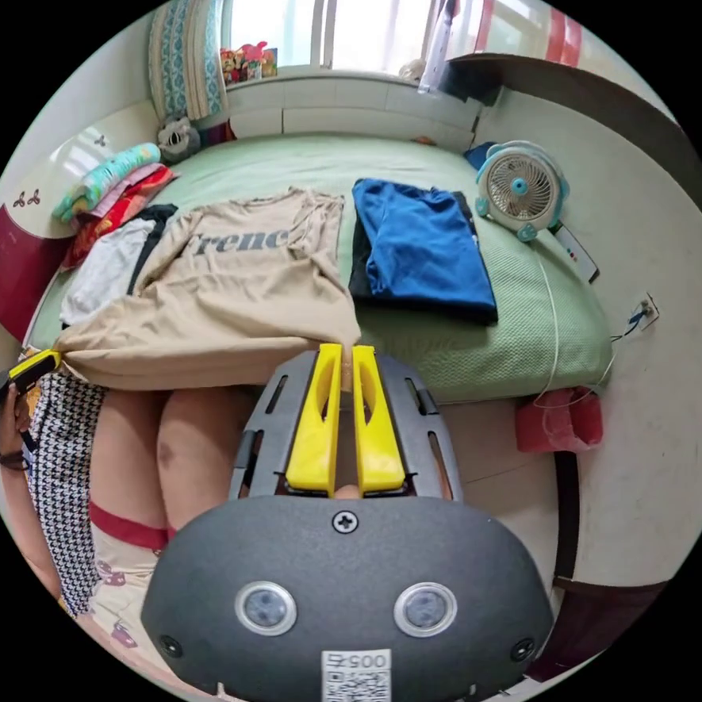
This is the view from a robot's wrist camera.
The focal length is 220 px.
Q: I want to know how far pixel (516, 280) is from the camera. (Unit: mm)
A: 500 mm
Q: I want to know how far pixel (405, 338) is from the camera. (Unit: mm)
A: 401 mm
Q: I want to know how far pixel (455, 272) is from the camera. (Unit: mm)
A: 395 mm
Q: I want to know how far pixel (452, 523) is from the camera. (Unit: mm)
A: 42 mm
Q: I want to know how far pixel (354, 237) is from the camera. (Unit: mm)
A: 472 mm
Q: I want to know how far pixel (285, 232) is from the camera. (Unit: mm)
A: 522 mm
